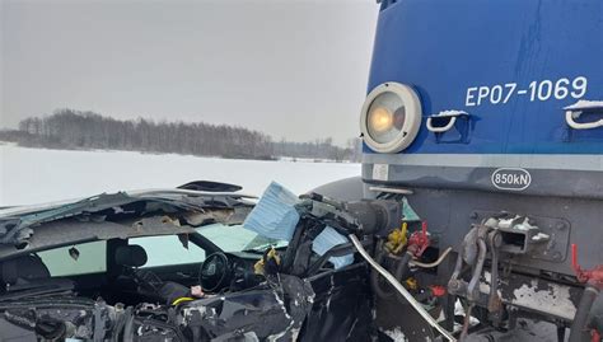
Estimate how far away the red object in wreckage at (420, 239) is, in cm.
221.9
